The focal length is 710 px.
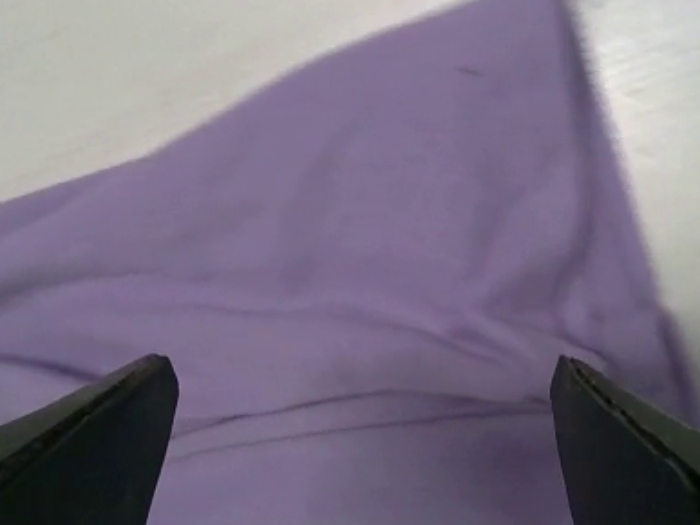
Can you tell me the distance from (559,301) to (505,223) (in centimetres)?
3.0

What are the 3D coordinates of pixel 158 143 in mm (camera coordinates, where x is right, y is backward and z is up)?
(-72, -274, 44)

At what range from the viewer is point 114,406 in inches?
4.65

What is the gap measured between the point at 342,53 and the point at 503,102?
0.06 m

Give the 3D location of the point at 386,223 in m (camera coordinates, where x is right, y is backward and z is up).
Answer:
(0.013, -0.241, 0.013)

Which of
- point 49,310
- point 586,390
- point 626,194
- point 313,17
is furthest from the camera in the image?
point 49,310

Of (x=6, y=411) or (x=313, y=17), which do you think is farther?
(x=6, y=411)

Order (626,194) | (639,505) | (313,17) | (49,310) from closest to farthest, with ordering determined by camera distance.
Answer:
(639,505) < (626,194) < (313,17) < (49,310)

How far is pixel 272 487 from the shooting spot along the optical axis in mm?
265

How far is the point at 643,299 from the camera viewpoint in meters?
0.21

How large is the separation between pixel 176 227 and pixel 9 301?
0.09 m

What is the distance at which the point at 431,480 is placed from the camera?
0.795 feet

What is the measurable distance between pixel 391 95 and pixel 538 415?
0.382ft

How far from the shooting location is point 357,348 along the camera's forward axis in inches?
9.75

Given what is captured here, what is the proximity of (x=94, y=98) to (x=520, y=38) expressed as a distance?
6.45 inches

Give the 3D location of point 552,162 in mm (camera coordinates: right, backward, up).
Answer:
(64, -220, 31)

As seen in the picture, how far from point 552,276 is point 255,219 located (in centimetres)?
10.7

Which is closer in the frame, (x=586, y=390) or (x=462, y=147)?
(x=586, y=390)

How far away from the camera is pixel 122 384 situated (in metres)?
0.12

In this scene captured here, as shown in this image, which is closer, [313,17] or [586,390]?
[586,390]

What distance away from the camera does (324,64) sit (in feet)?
0.81

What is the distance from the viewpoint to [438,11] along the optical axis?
0.758ft

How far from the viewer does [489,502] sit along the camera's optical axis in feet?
0.77
